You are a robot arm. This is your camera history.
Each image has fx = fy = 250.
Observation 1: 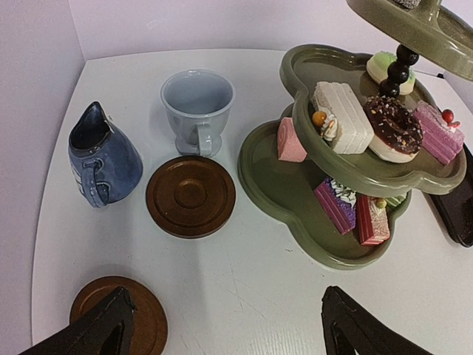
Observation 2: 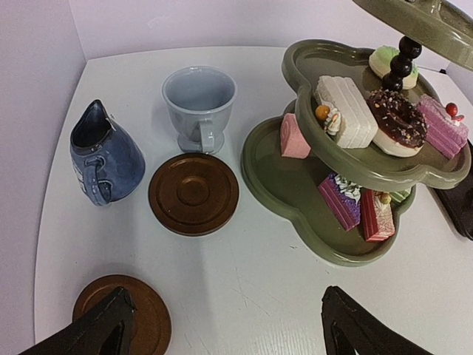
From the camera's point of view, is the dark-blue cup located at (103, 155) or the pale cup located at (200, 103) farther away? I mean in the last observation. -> pale cup
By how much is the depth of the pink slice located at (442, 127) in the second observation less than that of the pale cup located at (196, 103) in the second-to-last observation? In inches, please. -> 5.5
